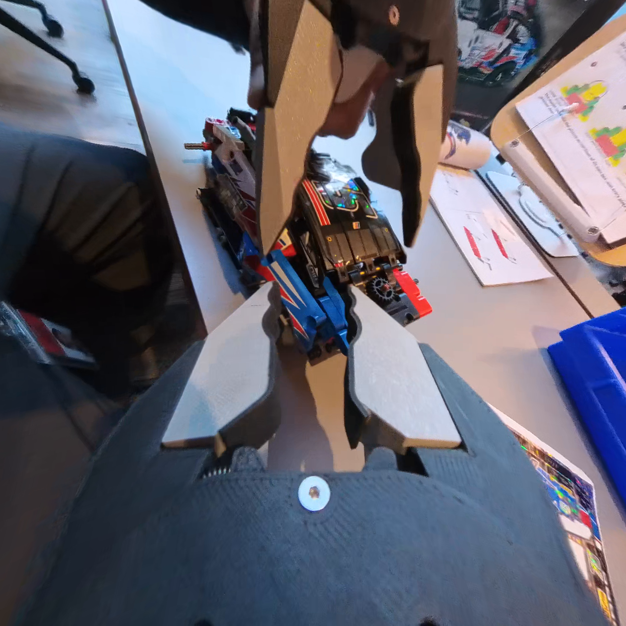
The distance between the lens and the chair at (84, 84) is 1.046 m.
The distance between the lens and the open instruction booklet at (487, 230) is 0.416 m.
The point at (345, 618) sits 0.037 m from the camera.
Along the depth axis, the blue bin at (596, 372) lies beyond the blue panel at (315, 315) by 0.129 m.
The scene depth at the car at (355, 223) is 0.173 m.
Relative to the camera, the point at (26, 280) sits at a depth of 0.269 m.
